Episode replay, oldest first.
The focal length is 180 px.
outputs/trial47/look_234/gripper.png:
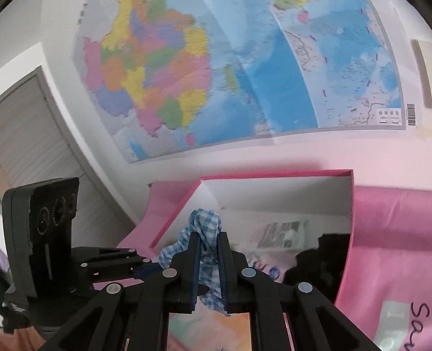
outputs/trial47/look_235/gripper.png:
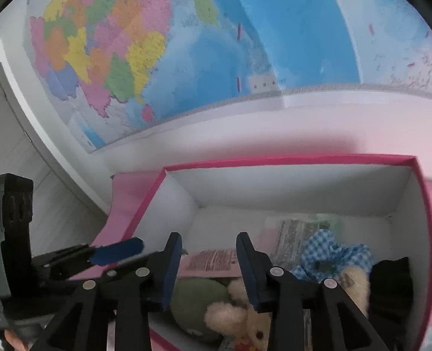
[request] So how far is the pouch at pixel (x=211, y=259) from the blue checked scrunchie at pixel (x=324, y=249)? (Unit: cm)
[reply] 10.7
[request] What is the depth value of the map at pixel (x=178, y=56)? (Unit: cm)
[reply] 16.3
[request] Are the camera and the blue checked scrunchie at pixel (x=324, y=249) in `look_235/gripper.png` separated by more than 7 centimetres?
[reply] yes
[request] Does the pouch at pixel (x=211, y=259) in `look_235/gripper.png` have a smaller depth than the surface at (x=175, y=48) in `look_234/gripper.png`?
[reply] yes
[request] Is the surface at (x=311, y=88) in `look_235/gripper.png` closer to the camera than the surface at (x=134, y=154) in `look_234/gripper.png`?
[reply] yes
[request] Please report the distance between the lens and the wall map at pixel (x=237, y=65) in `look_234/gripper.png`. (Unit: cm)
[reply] 23.0
